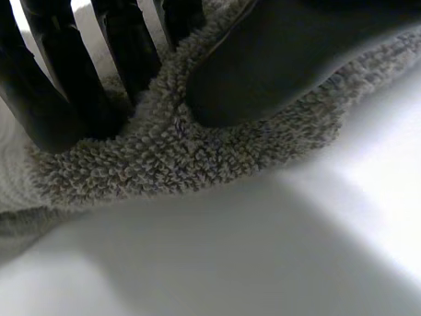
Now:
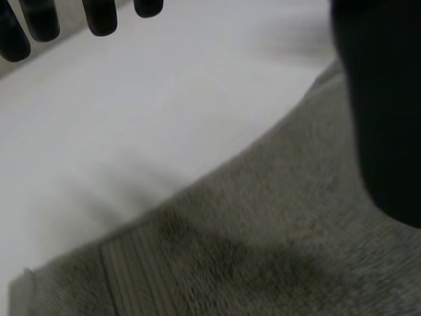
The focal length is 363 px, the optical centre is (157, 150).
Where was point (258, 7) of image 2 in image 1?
out of view
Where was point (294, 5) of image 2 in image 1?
out of view
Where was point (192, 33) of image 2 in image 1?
out of view
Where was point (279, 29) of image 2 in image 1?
out of view
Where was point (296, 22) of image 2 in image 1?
out of view
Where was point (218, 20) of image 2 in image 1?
out of view
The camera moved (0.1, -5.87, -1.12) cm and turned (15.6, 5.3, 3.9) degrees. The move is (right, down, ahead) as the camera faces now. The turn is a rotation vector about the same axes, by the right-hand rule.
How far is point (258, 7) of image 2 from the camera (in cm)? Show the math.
In image 1: out of view, so can't triangulate
Depth by eye ≈ 46.9 cm
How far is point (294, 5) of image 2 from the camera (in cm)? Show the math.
In image 1: out of view, so can't triangulate
Depth by eye ≈ 43.3 cm
